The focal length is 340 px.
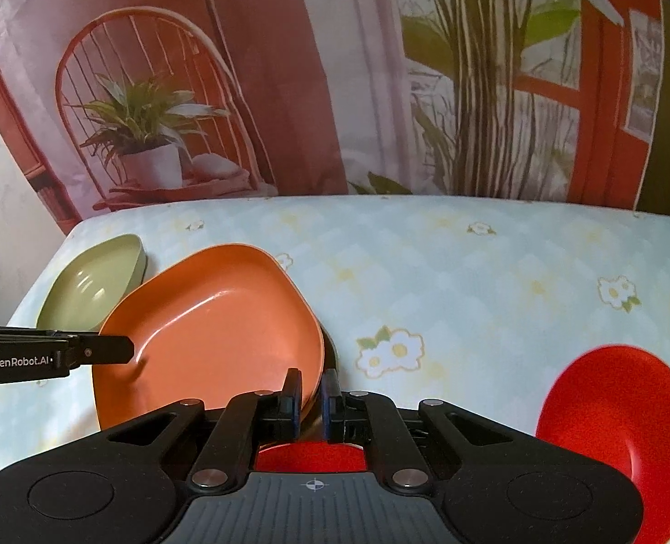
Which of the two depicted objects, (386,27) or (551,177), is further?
(551,177)

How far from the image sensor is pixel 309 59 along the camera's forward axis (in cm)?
33.2

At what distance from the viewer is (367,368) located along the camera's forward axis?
21.8cm

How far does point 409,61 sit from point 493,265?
226 mm

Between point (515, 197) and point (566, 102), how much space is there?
13.8 centimetres

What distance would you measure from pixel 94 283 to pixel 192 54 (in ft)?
1.031

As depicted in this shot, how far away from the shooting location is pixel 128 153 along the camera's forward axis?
50.0 centimetres

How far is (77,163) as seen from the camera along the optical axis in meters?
0.540

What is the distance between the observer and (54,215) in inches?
27.13

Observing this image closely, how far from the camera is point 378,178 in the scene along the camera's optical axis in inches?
17.04

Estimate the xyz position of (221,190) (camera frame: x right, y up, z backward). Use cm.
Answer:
(-18.1, 13.4, -52.3)

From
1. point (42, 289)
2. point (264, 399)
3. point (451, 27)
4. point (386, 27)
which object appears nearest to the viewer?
point (264, 399)

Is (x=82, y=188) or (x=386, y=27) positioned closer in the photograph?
(x=386, y=27)

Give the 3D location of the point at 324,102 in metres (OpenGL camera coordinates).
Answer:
(-0.009, 0.202, -0.373)

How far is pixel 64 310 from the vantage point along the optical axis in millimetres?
309

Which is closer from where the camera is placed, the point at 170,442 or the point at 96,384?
the point at 170,442

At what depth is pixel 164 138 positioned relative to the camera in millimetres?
464

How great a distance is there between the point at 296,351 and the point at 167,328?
0.094 metres

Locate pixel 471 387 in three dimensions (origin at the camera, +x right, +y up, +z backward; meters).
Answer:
(0.087, -0.070, -0.194)

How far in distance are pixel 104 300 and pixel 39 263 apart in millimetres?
885

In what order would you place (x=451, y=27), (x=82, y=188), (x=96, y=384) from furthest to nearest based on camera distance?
(x=82, y=188), (x=451, y=27), (x=96, y=384)

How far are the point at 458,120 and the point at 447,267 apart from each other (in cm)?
18.3

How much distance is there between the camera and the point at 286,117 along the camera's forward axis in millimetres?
402
